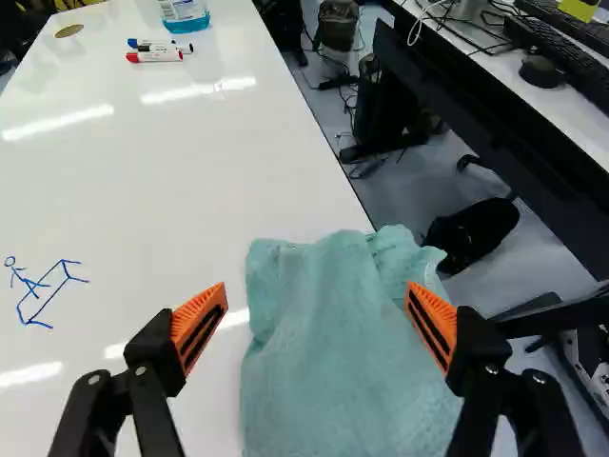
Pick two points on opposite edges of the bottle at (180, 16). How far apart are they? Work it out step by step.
Real size ≈ 10.3 cm
Endpoints: (162, 16), (208, 16)
Size in pixels = 208 − 162 = 46 px
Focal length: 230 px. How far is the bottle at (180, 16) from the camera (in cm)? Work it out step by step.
Distance = focal length × real size ÷ size in pixels = 230 × 10.3 ÷ 46 = 51.5 cm
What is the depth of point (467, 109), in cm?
53.9
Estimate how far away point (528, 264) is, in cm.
109.5
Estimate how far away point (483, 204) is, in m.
0.970
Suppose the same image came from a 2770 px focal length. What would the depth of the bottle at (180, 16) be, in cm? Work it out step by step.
Distance = focal length × real size ÷ size in pixels = 2770 × 10.3 ÷ 46 = 620.2 cm
